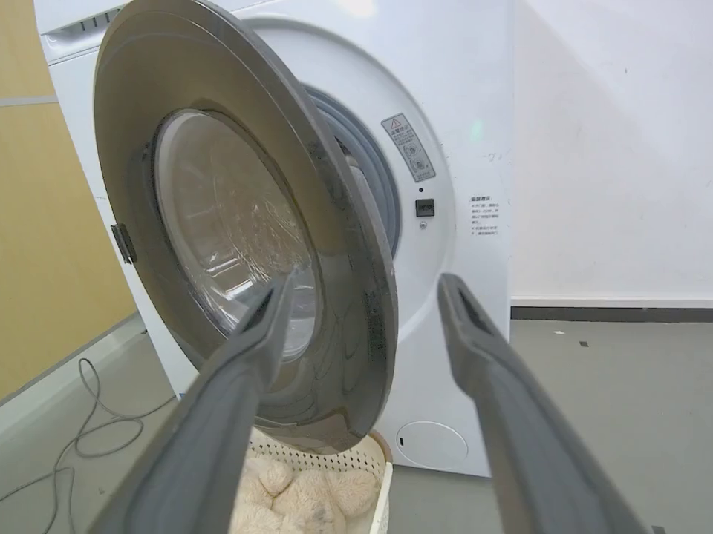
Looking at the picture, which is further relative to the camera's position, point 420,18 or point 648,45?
point 648,45

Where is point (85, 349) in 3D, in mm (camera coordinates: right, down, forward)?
(-831, 254, 1098)

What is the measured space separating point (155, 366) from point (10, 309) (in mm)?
391

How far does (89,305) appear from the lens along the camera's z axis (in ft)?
3.65

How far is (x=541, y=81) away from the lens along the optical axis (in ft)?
2.56

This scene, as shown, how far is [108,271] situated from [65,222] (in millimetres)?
197

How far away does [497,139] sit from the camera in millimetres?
378

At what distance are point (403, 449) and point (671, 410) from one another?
53.7 cm

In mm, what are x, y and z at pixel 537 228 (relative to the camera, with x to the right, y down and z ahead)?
(455, -96, 908)

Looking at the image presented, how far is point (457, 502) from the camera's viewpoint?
0.60 m

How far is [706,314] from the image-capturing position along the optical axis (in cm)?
86.9

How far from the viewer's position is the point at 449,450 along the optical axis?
59.1 centimetres

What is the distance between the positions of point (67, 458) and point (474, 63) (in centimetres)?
110.2

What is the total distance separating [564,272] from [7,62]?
154.6 centimetres

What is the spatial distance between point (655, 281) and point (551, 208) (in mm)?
319

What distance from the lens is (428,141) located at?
41.2 centimetres

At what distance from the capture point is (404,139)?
422 mm

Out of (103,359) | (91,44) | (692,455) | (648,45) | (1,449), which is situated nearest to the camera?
(91,44)

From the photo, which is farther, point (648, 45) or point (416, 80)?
point (648, 45)

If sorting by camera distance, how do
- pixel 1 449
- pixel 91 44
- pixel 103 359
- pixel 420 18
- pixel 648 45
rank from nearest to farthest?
pixel 420 18 → pixel 91 44 → pixel 648 45 → pixel 1 449 → pixel 103 359

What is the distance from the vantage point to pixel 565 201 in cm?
86.5

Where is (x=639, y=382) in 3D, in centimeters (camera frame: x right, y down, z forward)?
(60.7, 24.8, 75.9)

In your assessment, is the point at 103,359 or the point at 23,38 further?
the point at 103,359
